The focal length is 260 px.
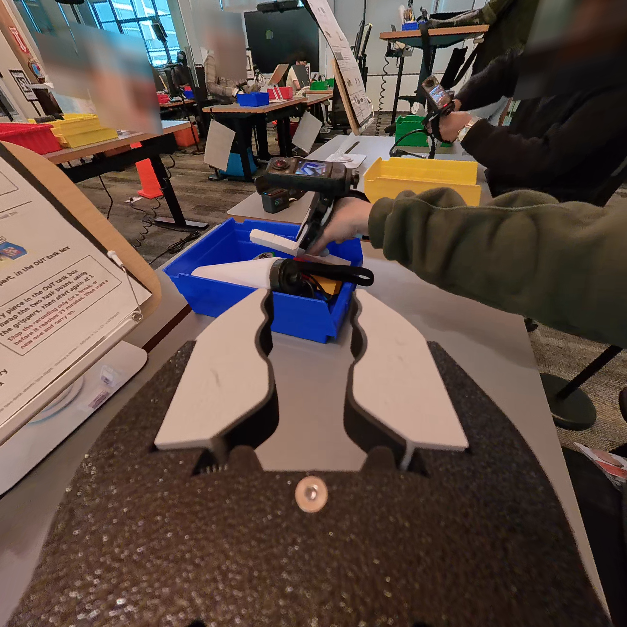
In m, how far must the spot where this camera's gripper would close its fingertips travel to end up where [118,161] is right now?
2.00

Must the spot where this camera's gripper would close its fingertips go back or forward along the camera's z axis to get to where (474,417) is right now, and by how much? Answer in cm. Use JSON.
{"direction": "back", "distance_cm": 7.6}

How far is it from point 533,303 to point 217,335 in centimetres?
36.4

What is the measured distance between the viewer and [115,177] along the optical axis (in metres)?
3.63

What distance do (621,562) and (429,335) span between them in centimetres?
29.3

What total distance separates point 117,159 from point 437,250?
76.47 inches

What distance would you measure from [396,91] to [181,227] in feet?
10.34

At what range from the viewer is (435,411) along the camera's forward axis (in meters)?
0.07

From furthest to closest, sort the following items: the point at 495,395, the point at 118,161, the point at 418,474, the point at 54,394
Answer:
the point at 118,161 > the point at 495,395 > the point at 54,394 > the point at 418,474

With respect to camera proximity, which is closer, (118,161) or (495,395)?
(495,395)

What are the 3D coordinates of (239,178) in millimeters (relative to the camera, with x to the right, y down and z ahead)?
(-956, -1742, 3386)

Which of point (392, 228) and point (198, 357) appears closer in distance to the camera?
point (198, 357)

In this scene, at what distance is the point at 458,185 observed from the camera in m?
0.62

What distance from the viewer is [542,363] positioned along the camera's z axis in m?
1.23

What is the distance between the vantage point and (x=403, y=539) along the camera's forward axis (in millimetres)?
43

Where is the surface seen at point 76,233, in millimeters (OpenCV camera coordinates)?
(-290, -98, 322)

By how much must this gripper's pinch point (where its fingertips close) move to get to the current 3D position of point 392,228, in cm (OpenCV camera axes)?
(10.2, -9.9, 19.6)

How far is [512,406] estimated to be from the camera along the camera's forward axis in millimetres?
344

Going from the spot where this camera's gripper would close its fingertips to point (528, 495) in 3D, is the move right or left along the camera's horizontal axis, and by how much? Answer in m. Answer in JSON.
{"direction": "right", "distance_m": 0.043}

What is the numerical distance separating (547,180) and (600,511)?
0.86m

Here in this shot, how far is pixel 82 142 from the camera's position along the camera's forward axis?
1359 millimetres

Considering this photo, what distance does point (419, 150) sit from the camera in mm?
1274

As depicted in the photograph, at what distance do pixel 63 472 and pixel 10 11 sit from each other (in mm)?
7690

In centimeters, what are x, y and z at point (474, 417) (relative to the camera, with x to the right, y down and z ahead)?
(4.1, 2.6, 6.7)

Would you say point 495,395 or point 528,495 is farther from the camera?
point 495,395

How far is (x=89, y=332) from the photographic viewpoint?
0.31 m

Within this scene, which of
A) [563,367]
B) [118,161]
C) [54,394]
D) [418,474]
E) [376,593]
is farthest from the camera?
[118,161]
